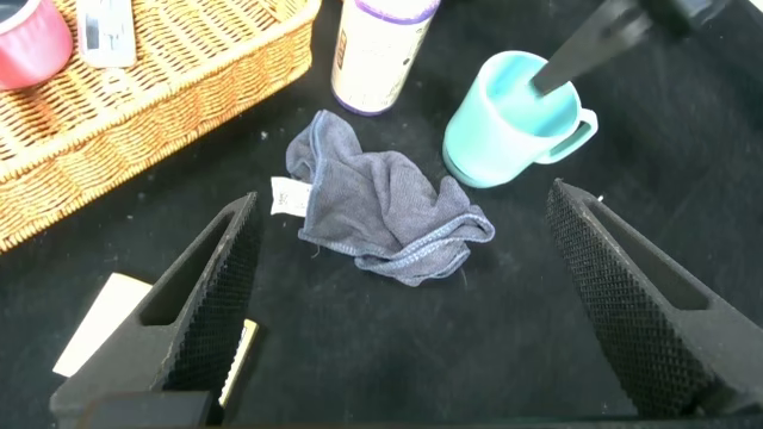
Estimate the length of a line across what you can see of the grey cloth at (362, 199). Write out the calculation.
Actual size ≈ 15.5 cm
Edge pixels: (287, 159), (467, 257)
Apparent size = √((467 - 287)² + (257 - 159)²) = 205 px
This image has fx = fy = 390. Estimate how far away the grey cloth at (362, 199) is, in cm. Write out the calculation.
Distance from the camera = focal length · actual size / apparent size = 390 · 15.5 / 205 = 29.5 cm
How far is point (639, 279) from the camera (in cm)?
8.3
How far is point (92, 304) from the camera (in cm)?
24.8
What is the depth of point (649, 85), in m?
0.447
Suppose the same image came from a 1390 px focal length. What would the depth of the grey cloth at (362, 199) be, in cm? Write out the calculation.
Distance from the camera = focal length · actual size / apparent size = 1390 · 15.5 / 205 = 105.1 cm
